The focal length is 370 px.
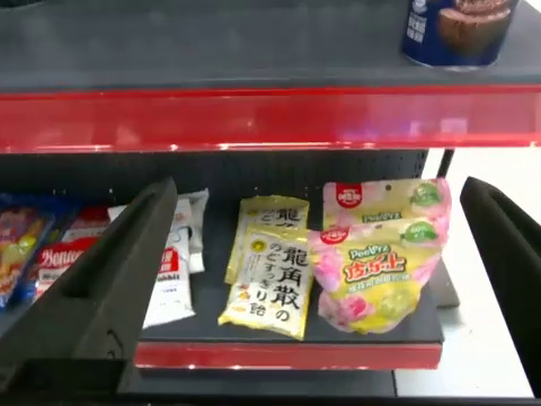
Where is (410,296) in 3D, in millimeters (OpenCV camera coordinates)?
(198, 131, 511)

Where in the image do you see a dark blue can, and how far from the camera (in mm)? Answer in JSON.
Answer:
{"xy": [458, 28], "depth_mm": 214}

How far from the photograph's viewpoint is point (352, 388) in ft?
2.833

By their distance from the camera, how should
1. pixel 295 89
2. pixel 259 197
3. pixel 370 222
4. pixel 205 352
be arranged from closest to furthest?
1. pixel 295 89
2. pixel 370 222
3. pixel 205 352
4. pixel 259 197

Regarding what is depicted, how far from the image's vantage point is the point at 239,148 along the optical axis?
24.2 centimetres

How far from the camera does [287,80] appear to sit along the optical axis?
0.759 ft

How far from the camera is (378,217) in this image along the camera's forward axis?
0.457 m

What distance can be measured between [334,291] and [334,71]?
1.068 ft

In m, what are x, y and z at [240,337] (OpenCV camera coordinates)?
(-0.043, 0.202, 0.557)

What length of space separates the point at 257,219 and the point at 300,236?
88mm

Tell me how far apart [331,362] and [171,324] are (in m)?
0.250

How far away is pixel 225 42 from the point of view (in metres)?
0.286

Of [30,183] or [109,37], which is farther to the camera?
[30,183]

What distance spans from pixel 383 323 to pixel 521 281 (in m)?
0.480

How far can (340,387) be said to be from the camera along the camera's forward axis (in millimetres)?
867

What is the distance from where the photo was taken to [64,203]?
747mm

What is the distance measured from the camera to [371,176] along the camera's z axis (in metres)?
0.695

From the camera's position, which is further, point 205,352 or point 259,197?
point 259,197
